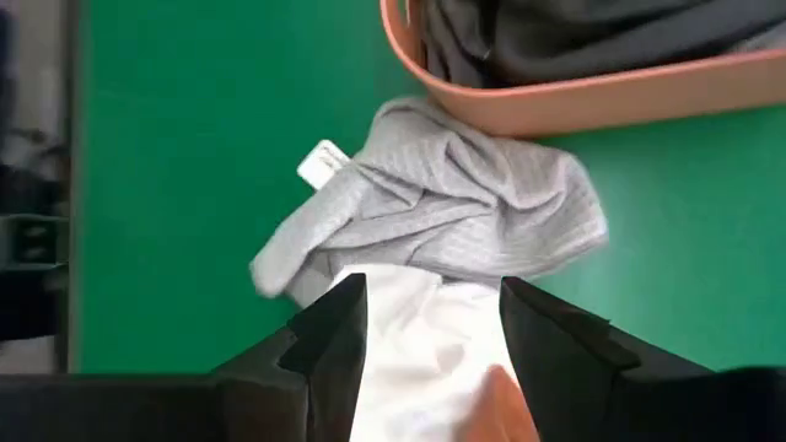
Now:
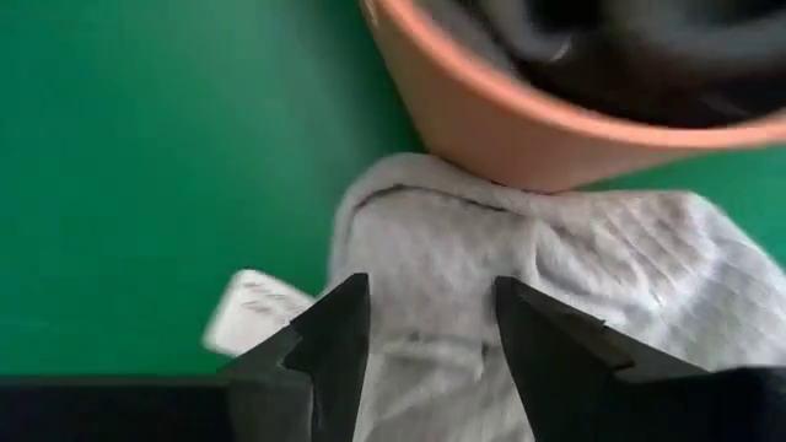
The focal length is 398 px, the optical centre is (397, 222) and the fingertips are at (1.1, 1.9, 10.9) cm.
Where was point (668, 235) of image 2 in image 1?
[542, 171]
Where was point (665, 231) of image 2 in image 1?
[541, 169]
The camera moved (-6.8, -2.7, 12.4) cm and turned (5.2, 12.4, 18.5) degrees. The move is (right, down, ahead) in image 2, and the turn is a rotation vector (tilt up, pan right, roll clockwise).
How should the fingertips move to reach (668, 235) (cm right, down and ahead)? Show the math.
Same point in image 1: (542, 171)
Lens distortion: small
Corrected for the turn = (542, 171) rotated by (-5.2, -12.4, -18.5) degrees = (434, 181)
Disparity in x = 434 - 668 = -234 px
Pixels from centre = 434 - 397 = 37 px
Depth = (focal length * move right - pixels from centre * move ahead) / disparity = (398 * (-6.8) - 37 * 12.4) / (-234) = (-2706.4 - 458.8) / (-234) = -3165.2 / (-234) = 13.5 cm
Right of the camera = (x - centre x) * depth / focal length = (668 - 397) * 13.5 / 398 = 9.2 cm
Down from the camera = (y - centre y) * depth / focal length = (235 - 222) * 13.5 / 398 = 0.4 cm
From the fingertips = (right, down, depth) - fingertips = (9.2, 0.4, 13.5) - (1.1, 1.9, 10.9) = (8.1, -1.5, 2.6) cm
If I closed now, would that point be between the fingertips? no
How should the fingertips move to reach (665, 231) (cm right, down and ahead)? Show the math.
Same point in image 1: (541, 169)
Lens distortion: small
Corrected for the turn = (541, 169) rotated by (-5.2, -12.4, -18.5) degrees = (433, 180)
Disparity in x = 433 - 665 = -232 px
Pixels from centre = 433 - 397 = 36 px
Depth = (focal length * move right - pixels from centre * move ahead) / disparity = (398 * (-6.8) - 36 * 12.4) / (-232) = (-2706.4 - 446.4) / (-232) = -3152.8 / (-232) = 13.6 cm
Right of the camera = (x - centre x) * depth / focal length = (665 - 397) * 13.6 / 398 = 9.2 cm
Down from the camera = (y - centre y) * depth / focal length = (231 - 222) * 13.6 / 398 = 0.3 cm
From the fingertips = (right, down, depth) - fingertips = (9.2, 0.3, 13.6) - (1.1, 1.9, 10.9) = (8.1, -1.6, 2.7) cm
If I closed now, would that point be between the fingertips? no
